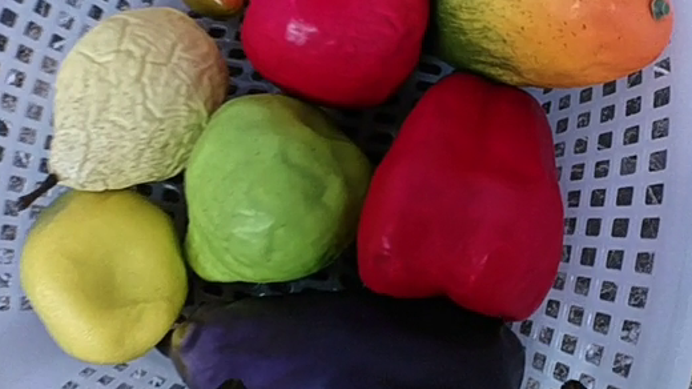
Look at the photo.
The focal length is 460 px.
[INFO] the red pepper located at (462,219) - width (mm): 63
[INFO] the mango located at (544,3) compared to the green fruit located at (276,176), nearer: mango
